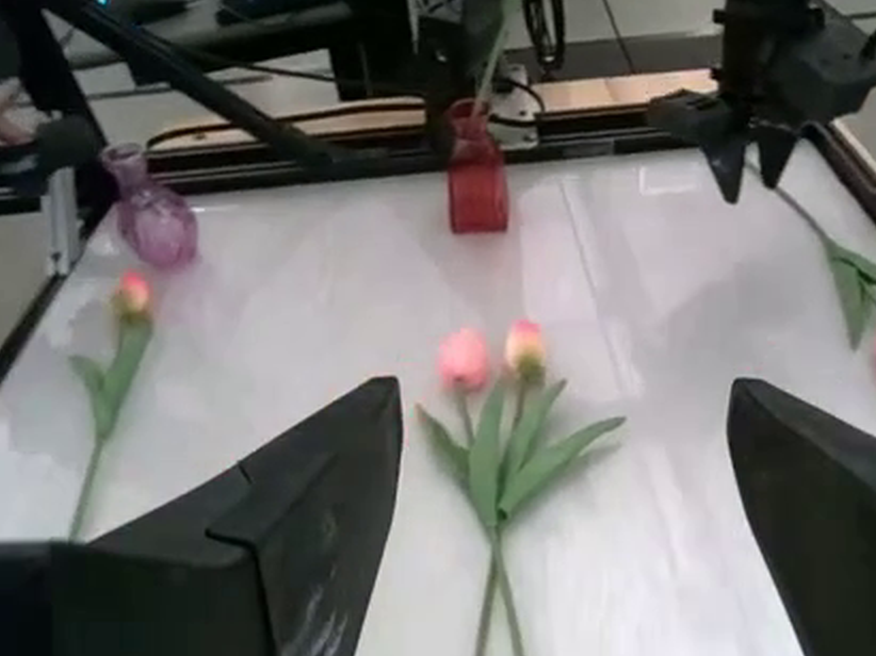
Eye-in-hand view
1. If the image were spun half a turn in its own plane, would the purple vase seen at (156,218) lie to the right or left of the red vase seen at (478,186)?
Right
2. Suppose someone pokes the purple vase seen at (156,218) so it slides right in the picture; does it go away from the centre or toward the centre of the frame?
Toward the centre
